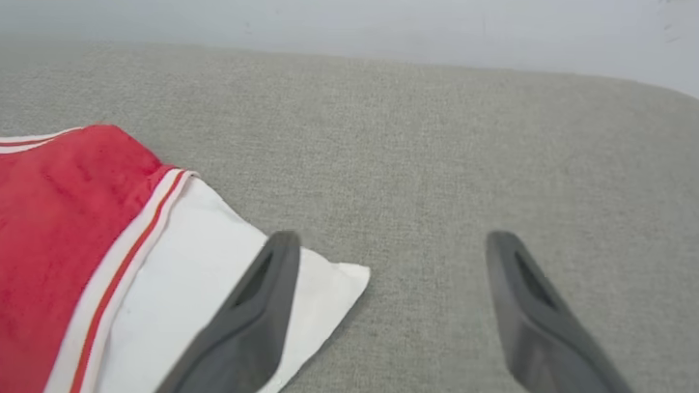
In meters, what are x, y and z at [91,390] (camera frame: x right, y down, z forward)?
(-0.110, 0.083, 0.203)

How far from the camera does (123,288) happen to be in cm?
23.3

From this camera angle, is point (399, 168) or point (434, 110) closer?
point (399, 168)

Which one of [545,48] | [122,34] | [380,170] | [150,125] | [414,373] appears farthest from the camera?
[122,34]

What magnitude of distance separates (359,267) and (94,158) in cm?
16.6

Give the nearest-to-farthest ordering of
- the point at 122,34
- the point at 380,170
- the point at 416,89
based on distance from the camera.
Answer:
the point at 380,170, the point at 416,89, the point at 122,34

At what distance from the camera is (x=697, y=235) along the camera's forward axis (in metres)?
0.264

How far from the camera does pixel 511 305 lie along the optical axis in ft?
0.279

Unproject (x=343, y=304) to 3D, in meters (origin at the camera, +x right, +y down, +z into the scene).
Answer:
(-0.003, 0.052, 0.225)

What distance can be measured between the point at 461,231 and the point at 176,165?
7.03 inches

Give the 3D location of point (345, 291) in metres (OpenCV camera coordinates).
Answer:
(-0.002, 0.046, 0.229)

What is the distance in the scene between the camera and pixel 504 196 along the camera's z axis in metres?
0.284

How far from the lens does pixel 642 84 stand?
406mm

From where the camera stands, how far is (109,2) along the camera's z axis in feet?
1.904

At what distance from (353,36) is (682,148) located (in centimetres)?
37.3

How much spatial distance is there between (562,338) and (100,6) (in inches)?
25.87

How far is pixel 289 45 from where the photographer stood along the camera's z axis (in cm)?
58.7

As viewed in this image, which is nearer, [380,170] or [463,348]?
[463,348]

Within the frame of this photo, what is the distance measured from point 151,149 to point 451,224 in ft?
0.645

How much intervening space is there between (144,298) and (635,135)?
33.9 centimetres

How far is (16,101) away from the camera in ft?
1.168

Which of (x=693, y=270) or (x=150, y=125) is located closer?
(x=693, y=270)

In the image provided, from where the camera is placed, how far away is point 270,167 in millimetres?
300
